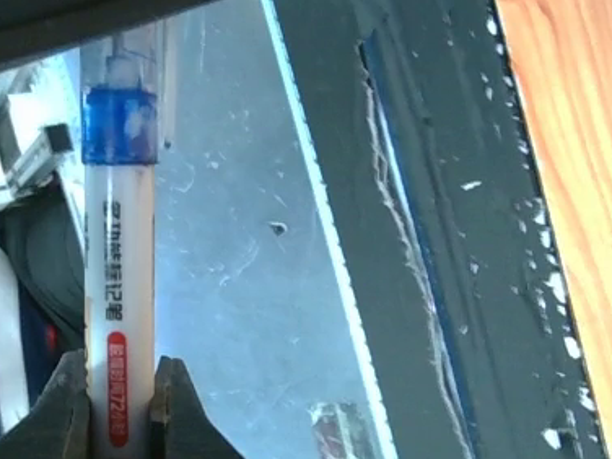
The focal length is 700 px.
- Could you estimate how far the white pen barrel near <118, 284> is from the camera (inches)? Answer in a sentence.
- The range from the camera to the white pen barrel near <118, 284> is 4in.
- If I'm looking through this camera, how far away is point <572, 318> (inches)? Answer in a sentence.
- The camera sees point <572, 318> at a depth of 11in.
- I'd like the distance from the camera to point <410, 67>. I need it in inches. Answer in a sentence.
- Seen from the camera, point <410, 67> lies at a depth of 12in.
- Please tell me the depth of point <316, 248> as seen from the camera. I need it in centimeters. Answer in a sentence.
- Along the camera's viewing axis, point <316, 248> is 39cm out.
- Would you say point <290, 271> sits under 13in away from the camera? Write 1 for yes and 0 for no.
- 0
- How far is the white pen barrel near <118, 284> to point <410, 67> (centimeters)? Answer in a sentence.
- Point <410, 67> lies at a distance from the white pen barrel near <118, 284> of about 23cm.
